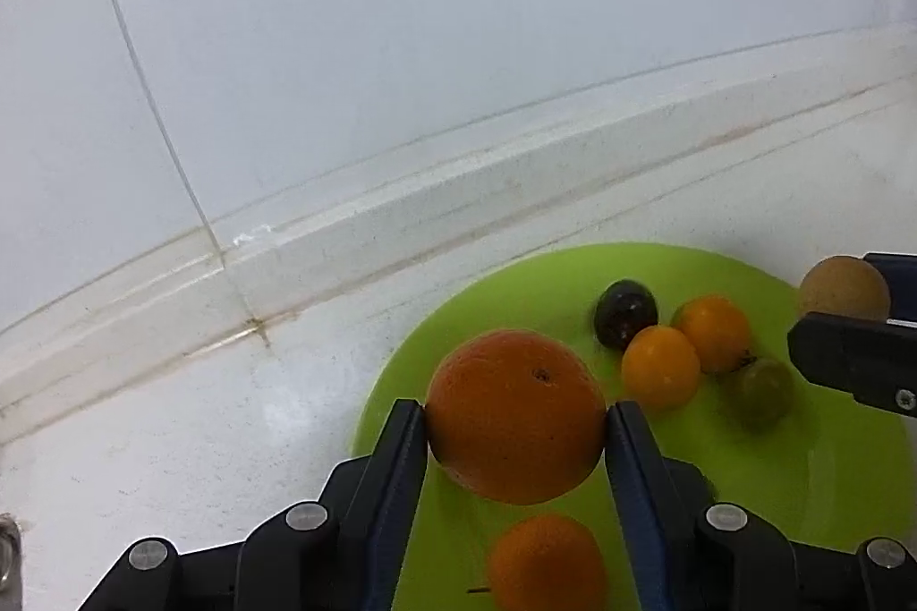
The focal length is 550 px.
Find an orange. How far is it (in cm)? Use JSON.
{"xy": [513, 403], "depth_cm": 10.3}
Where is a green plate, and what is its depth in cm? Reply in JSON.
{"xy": [832, 477], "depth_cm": 17.5}
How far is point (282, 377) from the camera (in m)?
0.250
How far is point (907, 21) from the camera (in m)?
0.433
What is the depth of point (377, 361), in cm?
25.4
